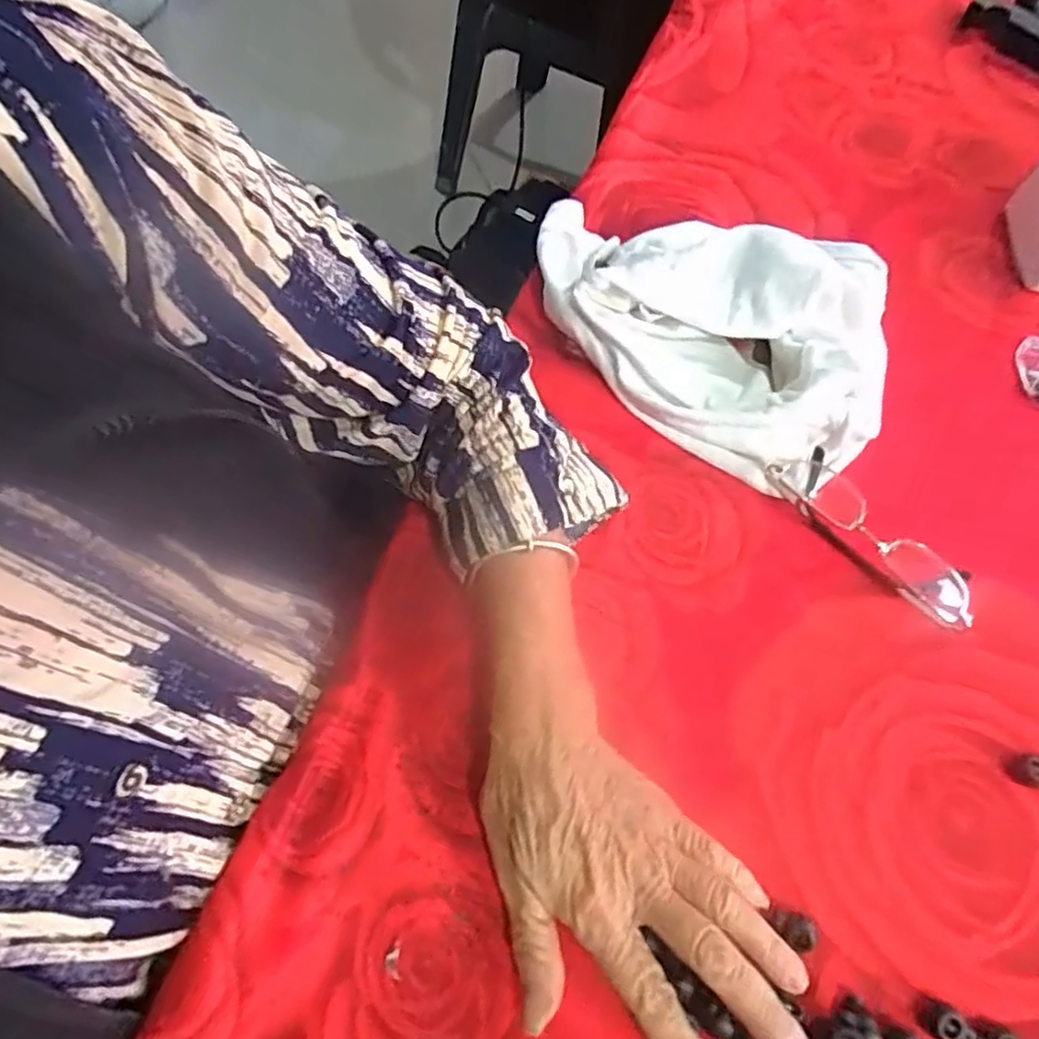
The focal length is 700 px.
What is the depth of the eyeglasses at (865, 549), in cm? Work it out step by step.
Edge pixels: (780, 463), (969, 629)
Actual span ≈ 14.5 cm
Span in pixels = √((969 - 780)² + (629 - 463)²) = 252 px
Distance = focal length × actual span / span in pixels = 700 × 14.5 / 252 = 40.3 cm
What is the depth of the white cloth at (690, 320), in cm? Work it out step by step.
Edge pixels: (542, 302), (885, 302)
Actual span ≈ 21.9 cm
Span in pixels = 885 - 542 = 343 px
Distance = focal length × actual span / span in pixels = 700 × 21.9 / 343 = 44.7 cm
